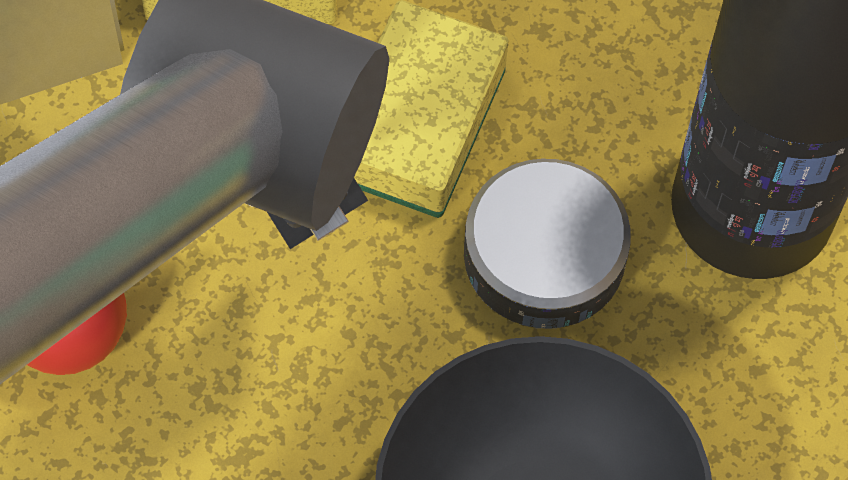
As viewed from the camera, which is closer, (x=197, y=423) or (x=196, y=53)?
(x=196, y=53)

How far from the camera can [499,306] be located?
1150mm

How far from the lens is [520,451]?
3.701 ft

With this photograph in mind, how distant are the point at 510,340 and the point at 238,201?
12.91 inches

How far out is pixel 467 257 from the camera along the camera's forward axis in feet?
3.785

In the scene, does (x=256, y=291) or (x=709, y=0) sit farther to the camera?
(x=709, y=0)

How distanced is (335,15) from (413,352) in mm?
200

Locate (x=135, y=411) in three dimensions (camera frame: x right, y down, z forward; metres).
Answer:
(-0.147, 0.087, 1.138)

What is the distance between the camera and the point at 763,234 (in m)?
1.126

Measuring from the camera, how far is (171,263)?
1.173 metres

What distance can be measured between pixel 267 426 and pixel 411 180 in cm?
14.7

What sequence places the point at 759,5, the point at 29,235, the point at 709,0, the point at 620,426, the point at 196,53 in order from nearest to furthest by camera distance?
the point at 29,235
the point at 196,53
the point at 759,5
the point at 620,426
the point at 709,0

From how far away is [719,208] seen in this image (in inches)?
44.19

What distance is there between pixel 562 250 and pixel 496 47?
122mm

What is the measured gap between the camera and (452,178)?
1171 mm

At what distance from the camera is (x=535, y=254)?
1.141 m

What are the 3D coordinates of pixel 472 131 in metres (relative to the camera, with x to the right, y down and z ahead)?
(0.026, -0.057, 1.182)
